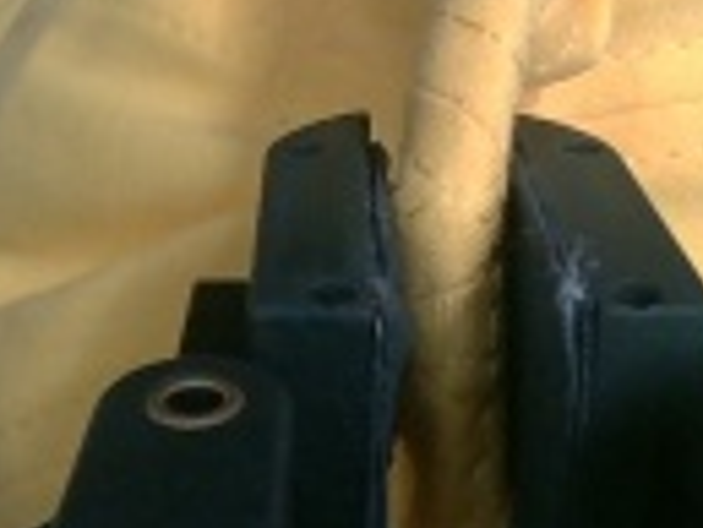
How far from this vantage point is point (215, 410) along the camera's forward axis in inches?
2.98

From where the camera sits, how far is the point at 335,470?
0.083 meters

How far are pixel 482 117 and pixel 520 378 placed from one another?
0.021 meters

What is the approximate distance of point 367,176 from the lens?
3.95 inches

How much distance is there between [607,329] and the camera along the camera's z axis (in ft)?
0.259

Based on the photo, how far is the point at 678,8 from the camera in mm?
138

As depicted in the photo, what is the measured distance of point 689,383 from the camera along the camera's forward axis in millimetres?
81

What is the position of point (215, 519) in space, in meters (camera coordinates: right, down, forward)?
(-0.007, 0.014, 0.064)

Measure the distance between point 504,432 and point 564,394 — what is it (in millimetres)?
16

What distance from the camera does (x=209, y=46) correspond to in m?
0.158

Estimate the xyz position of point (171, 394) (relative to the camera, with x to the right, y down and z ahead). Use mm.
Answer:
(-11, 8, 75)

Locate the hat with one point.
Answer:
[68,155]

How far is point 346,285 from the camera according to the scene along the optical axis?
3.26 inches
